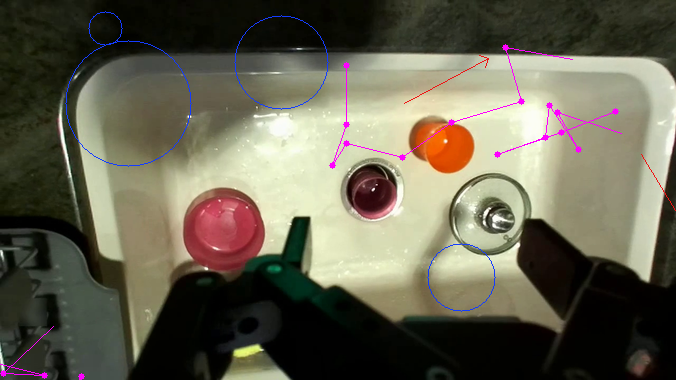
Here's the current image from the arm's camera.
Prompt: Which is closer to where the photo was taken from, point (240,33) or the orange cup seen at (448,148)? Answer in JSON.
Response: {"value": "point (240,33)"}

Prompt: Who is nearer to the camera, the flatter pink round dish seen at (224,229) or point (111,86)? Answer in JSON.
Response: {"value": "point (111,86)"}

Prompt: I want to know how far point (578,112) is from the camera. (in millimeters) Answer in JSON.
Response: {"value_mm": 635}

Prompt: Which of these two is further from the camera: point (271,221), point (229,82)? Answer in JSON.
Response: {"value": "point (271,221)"}

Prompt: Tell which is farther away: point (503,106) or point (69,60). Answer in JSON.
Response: {"value": "point (503,106)"}

